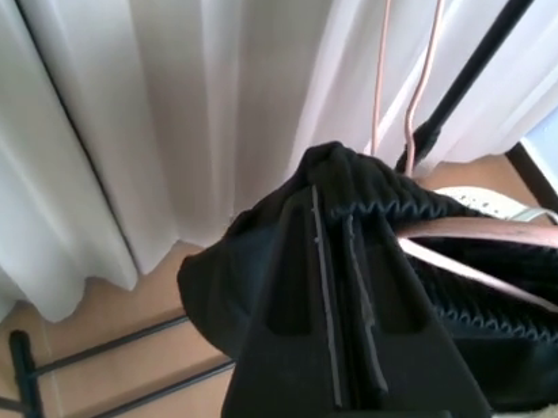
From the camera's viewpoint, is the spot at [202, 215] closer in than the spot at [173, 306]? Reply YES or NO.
YES

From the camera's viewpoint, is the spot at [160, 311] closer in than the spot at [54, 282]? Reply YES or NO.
NO

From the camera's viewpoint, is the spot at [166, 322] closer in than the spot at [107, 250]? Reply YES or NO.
NO

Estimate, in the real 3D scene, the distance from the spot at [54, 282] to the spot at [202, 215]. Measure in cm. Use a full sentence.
A straight line from the spot at [54, 282] to the spot at [202, 215] would be 36.8 cm long.

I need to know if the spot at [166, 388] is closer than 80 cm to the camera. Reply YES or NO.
NO

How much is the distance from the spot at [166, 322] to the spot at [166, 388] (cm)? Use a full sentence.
The 3D distance between the spot at [166, 322] and the spot at [166, 388] comes to 16.7 cm.

